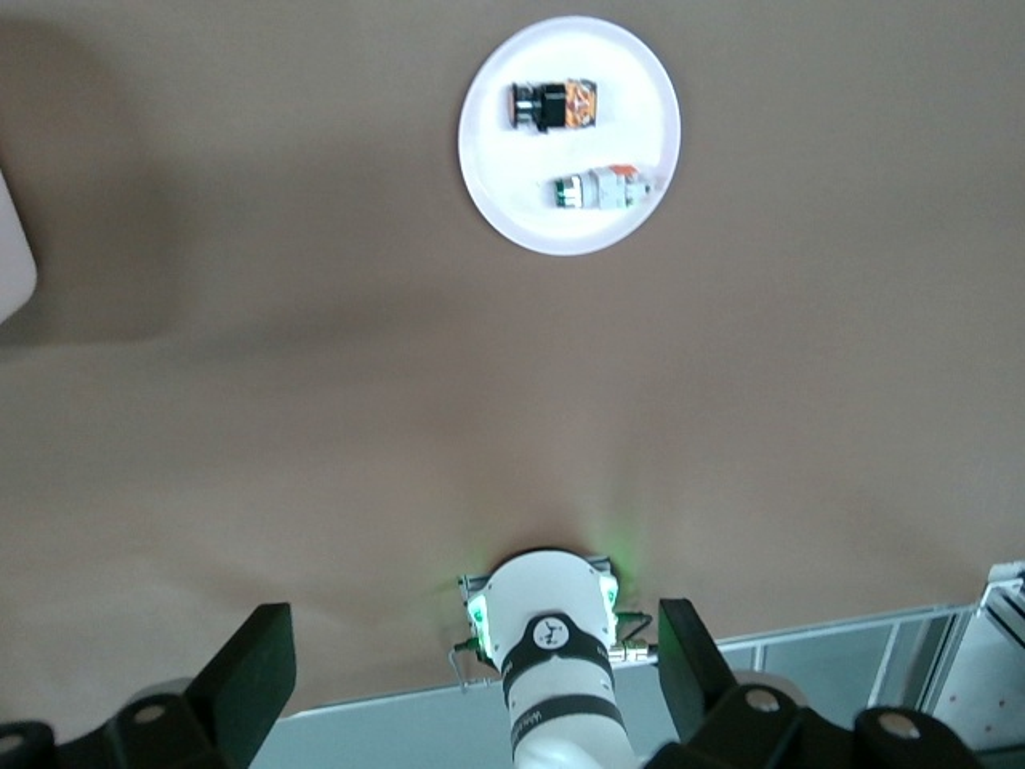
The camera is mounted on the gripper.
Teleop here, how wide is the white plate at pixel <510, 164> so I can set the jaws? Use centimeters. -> 18.6
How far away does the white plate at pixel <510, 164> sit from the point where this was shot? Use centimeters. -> 52.5
